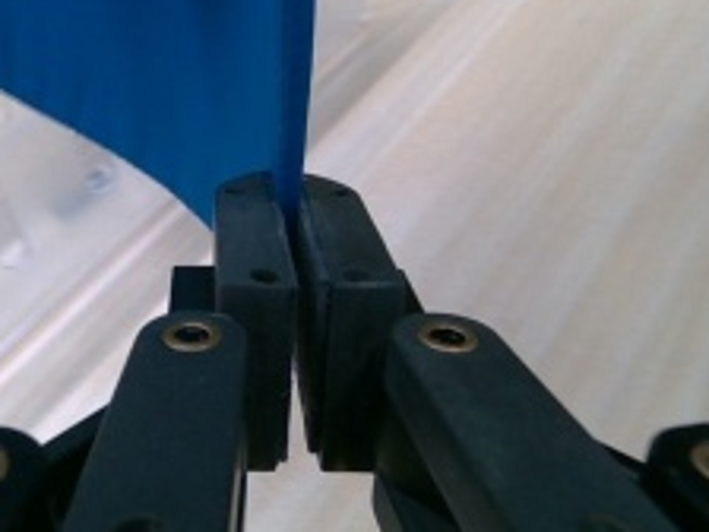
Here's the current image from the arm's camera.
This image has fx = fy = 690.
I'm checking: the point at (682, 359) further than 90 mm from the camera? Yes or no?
yes
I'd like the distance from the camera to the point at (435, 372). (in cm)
7.3 cm
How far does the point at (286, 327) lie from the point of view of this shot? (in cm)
8.2 cm
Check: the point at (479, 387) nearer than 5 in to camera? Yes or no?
yes
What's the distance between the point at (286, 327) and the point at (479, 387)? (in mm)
23 mm
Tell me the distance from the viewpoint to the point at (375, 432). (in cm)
8.8 cm
